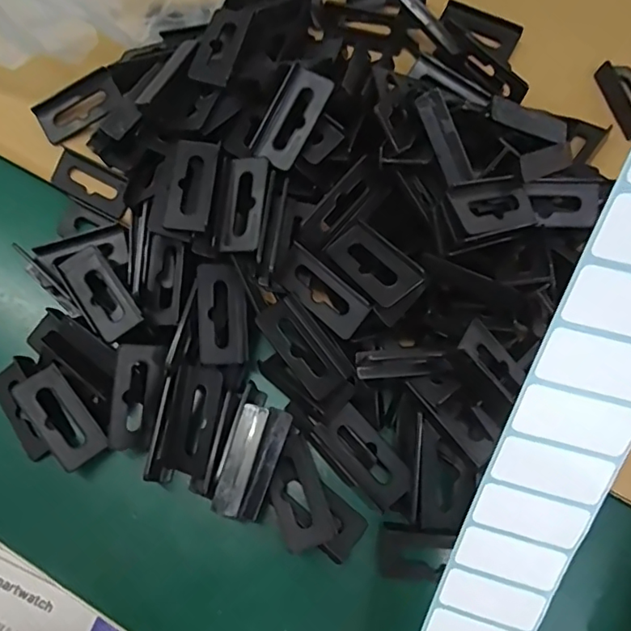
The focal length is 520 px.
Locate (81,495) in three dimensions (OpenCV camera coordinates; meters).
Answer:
(-0.112, 0.086, 0.250)

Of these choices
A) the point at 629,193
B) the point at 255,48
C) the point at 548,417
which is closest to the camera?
the point at 629,193

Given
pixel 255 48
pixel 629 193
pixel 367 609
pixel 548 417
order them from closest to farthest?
pixel 629 193 → pixel 548 417 → pixel 367 609 → pixel 255 48

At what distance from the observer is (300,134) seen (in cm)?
24.9

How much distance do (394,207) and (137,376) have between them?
143 millimetres

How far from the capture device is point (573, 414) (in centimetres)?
13.9

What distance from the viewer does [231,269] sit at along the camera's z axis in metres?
0.25

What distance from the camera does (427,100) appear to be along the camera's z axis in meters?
0.23

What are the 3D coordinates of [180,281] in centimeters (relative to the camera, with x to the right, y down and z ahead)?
(-6.4, -1.6, 24.8)

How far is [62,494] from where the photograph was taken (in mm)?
252

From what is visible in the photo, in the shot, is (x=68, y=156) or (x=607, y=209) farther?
(x=68, y=156)

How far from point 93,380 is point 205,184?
10.5 cm

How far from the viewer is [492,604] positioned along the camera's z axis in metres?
0.17

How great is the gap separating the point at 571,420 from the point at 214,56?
237 mm

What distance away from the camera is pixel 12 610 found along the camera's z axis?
333 mm

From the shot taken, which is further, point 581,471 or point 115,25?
point 115,25

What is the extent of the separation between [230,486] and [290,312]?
0.08 metres

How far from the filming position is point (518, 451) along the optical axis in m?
0.14

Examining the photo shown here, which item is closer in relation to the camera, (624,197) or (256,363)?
(624,197)

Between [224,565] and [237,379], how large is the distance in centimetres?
8.3

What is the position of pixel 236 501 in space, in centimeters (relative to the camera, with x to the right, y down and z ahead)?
(-3.3, 7.8, 21.9)

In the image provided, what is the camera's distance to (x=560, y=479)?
0.15 metres

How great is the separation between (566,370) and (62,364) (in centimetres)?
22.2
